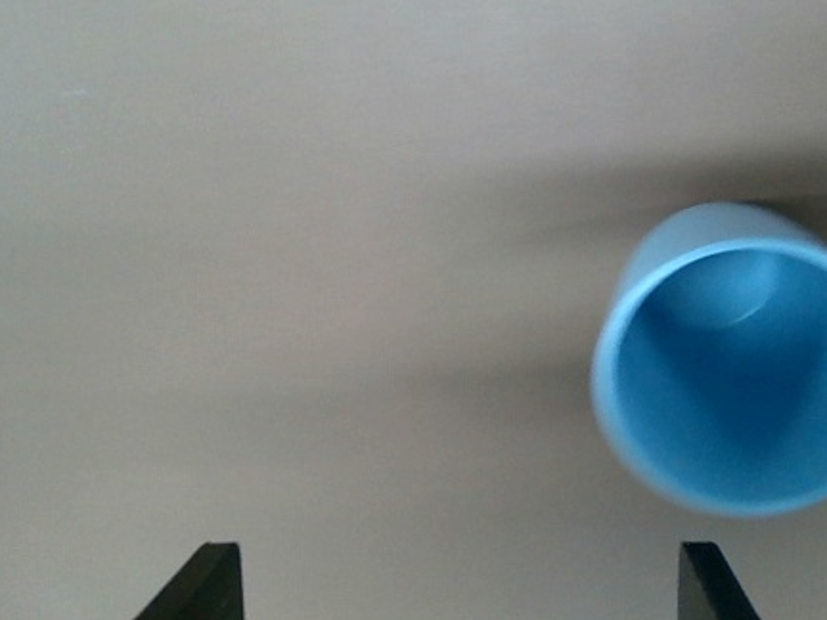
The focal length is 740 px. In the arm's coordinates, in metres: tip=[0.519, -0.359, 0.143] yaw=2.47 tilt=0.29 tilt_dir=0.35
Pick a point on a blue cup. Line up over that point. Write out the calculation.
Blue cup: pixel (753, 360)
Going straight down, the gripper lands at: (539, 311)
Offset right in the picture ~ 0.081 m
Offset up in the picture ~ -0.004 m
Picture right, in the arm's axes = (cos(yaw), sin(yaw)) = (cos(2.47), sin(2.47)) = (-0.783, 0.622)
Picture up, in the arm's axes = (-sin(yaw), cos(yaw)) = (-0.622, -0.783)
Move = offset right * picture right + offset up * picture up = 0.081 * (-0.783, 0.622) + (-0.004) * (-0.622, -0.783) = (-0.061, 0.054) m
New position = tip + move = (0.519, -0.359) + (-0.061, 0.054) = (0.458, -0.305) m
Distance to move = sqrt((-0.061)**2 + 0.054**2) = 0.081 m
Lined up to begin with (within 0.02 m)? 0.081 >= 0.02, so no
